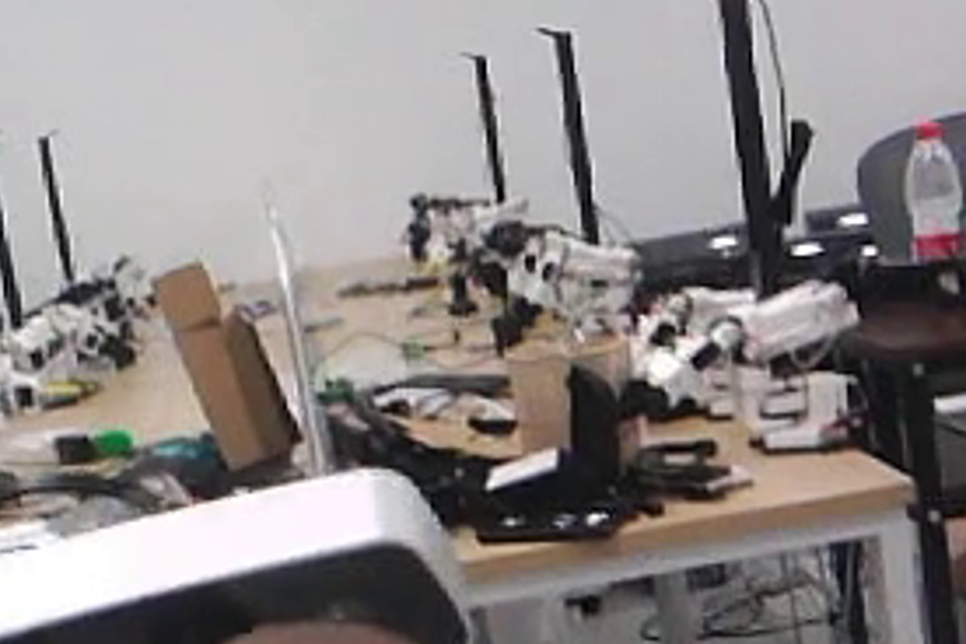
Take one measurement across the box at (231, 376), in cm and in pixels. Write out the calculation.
True size ≈ 18.9 cm
Opposite edges: (211, 326), (266, 459)
Size in the image = √((266 − 211)² + (459 − 326)²) = 144 px
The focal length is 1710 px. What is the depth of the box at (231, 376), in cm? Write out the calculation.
Depth = focal length × true size ÷ size in the image = 1710 × 18.9 ÷ 144 = 224.4 cm
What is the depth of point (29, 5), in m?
4.500
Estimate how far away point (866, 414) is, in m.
1.993
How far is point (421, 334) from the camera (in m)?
3.379
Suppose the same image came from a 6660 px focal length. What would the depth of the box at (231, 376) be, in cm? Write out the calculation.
Depth = focal length × true size ÷ size in the image = 6660 × 18.9 ÷ 144 = 874.1 cm
